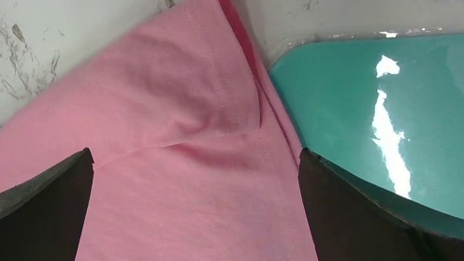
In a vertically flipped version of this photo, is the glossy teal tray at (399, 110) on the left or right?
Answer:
Right
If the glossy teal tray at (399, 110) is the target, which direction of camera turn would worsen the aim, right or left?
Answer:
Left
